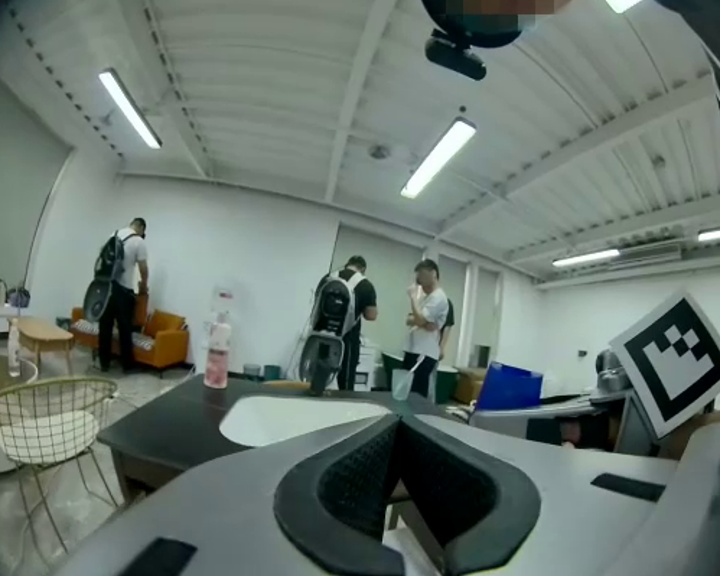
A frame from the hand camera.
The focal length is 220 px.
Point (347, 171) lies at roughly 268 centimetres from the camera.
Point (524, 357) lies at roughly 366 centimetres from the camera.
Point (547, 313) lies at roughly 369 centimetres from the camera.
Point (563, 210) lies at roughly 207 centimetres from the camera.
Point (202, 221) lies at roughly 290 centimetres from the camera.
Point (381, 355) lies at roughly 297 centimetres from the camera.
